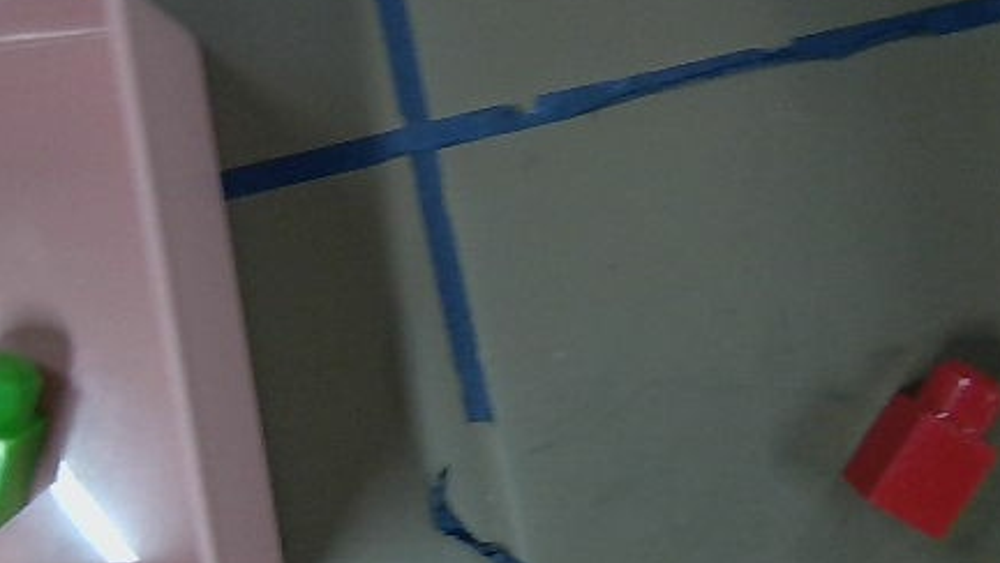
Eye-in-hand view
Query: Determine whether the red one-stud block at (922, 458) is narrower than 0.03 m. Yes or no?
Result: No
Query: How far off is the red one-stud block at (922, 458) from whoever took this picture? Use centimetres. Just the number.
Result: 36.9
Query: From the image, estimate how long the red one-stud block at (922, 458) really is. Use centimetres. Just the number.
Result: 5.8
